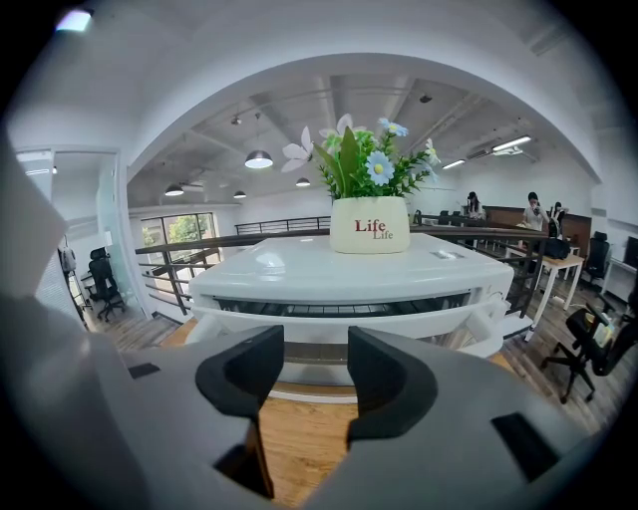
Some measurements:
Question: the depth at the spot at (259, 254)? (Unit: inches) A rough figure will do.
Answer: ~10 inches.

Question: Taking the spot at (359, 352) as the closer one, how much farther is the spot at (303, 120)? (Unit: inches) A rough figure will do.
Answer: ~114 inches.

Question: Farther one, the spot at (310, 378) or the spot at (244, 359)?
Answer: The spot at (310, 378).

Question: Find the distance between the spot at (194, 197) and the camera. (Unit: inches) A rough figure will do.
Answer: ~171 inches.

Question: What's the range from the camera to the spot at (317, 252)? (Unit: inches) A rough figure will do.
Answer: ~9 inches.

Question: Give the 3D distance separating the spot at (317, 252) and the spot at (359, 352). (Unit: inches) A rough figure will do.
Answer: ~6 inches.

